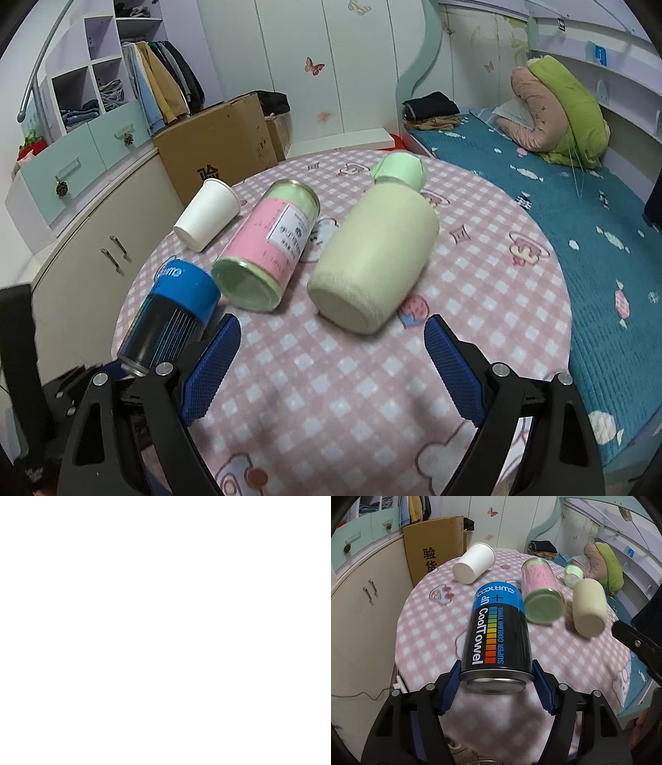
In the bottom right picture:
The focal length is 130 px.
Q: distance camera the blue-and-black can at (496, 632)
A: 0.098 meters
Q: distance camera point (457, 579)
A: 0.237 meters
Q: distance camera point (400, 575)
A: 0.698 meters
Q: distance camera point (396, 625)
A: 0.726 meters
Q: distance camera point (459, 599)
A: 0.212 meters
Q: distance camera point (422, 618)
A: 0.175 meters
